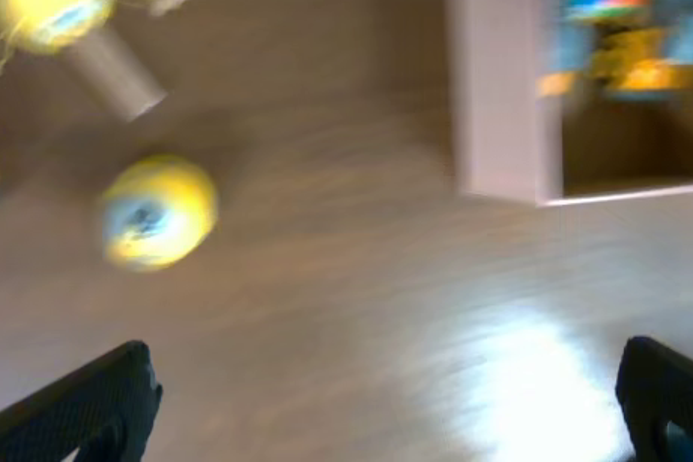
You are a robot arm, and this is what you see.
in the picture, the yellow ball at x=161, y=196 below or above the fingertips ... above
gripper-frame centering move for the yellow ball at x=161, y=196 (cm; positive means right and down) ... -12, 5
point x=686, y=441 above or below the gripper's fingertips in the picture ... below
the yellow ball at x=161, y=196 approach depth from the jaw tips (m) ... 0.16
